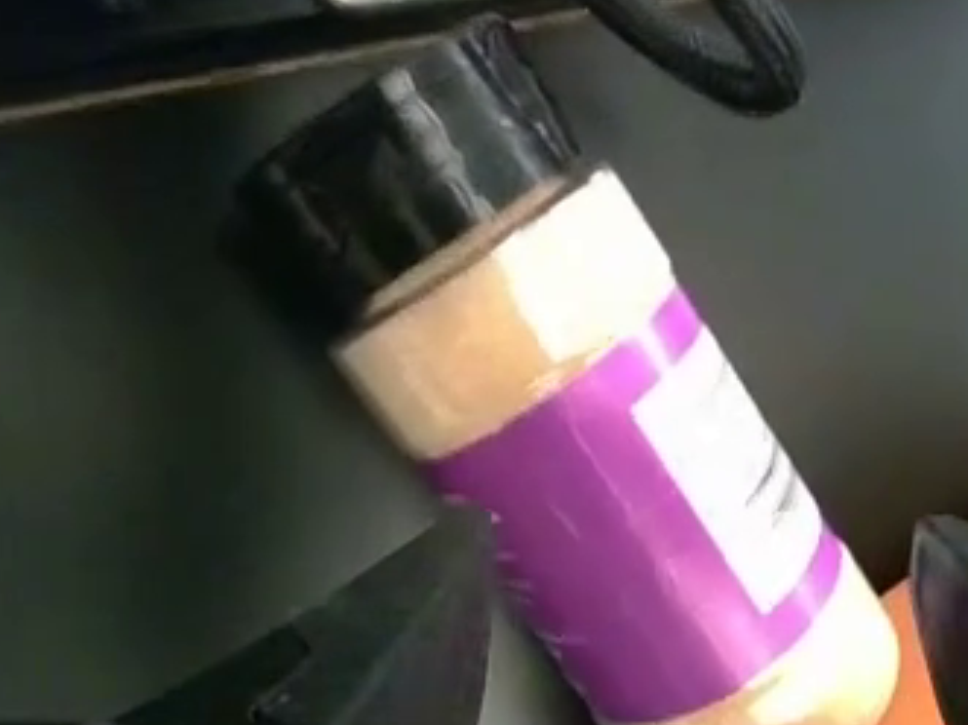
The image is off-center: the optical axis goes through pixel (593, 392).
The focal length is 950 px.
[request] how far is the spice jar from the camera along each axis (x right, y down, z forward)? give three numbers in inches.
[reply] -0.7, -0.7, 4.8
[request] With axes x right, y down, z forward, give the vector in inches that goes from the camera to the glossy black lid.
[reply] -0.9, -1.2, 4.7
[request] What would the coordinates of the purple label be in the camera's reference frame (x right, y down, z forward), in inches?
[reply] 0.4, 0.9, 5.1
